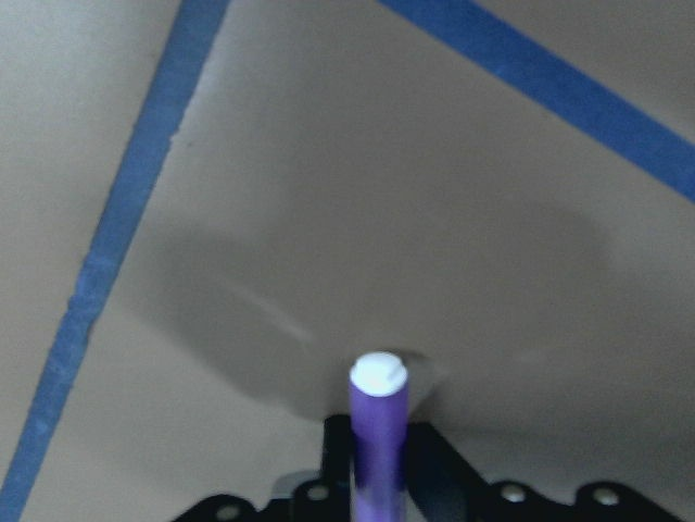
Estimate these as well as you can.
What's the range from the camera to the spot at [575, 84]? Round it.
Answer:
roughly 11 cm
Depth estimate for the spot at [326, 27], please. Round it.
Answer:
roughly 11 cm
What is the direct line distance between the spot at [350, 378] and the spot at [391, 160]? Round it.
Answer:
roughly 6 cm
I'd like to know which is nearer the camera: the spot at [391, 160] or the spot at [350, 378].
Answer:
the spot at [391, 160]
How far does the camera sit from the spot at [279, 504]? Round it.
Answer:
roughly 12 cm
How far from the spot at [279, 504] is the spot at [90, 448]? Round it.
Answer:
roughly 9 cm
